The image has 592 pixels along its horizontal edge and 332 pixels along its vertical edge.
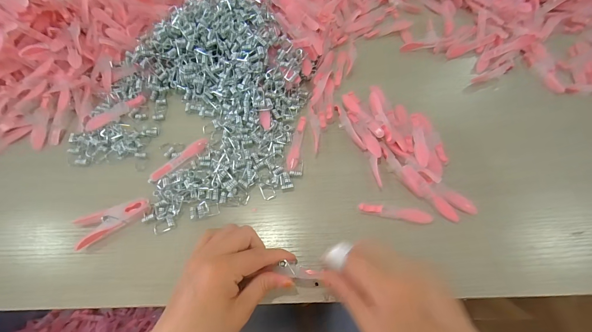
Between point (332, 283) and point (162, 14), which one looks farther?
point (162, 14)

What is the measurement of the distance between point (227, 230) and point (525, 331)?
1.175 meters

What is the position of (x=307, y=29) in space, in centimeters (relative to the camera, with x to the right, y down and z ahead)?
(1.6, -19.2, 39.1)

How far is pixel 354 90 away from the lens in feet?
1.273

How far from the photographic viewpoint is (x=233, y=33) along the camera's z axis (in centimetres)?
37.6

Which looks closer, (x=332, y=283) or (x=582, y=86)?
(x=332, y=283)

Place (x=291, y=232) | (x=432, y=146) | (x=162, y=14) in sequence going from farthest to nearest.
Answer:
1. (x=162, y=14)
2. (x=432, y=146)
3. (x=291, y=232)

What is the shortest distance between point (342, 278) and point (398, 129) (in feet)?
0.692

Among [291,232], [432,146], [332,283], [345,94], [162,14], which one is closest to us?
[332,283]

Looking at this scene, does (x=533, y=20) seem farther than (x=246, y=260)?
Yes

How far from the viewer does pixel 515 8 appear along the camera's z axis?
1.442 ft

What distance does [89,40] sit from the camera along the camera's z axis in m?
0.404

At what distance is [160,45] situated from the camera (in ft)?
1.275

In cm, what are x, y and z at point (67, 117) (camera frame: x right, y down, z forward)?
(-30.4, -6.5, 36.9)

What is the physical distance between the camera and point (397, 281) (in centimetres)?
20.7

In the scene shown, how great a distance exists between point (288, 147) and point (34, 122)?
0.323m

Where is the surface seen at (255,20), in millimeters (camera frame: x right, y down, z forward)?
(-56, -201, 382)

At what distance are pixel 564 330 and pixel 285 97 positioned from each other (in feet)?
3.942

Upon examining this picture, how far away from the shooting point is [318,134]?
0.350 meters

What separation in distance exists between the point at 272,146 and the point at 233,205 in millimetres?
86

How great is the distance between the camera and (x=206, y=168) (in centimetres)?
33.3

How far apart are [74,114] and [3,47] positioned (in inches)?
5.39

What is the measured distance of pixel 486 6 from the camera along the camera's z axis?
0.463 metres
